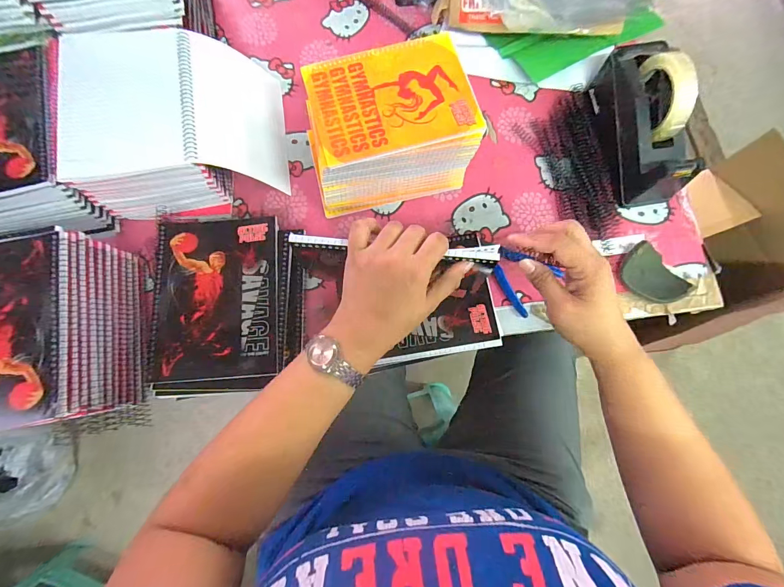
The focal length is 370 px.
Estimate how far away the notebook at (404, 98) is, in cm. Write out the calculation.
Opposite edges: (310, 120), (469, 81)
Real size ~ 20.4 cm
Size in pixels = sqrt((469 - 310)**2 + (120 - 81)**2) = 164 px
Depth = focal length * real size / size in pixels = 370 * 20.4 / 164 = 46.0 cm
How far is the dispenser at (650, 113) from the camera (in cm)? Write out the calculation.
Opposite edges: (645, 42), (645, 204)
Real size ~ 22.3 cm
Size in pixels = 204 - 42 = 162 px
Depth = focal length * real size / size in pixels = 370 * 22.3 / 162 = 50.9 cm
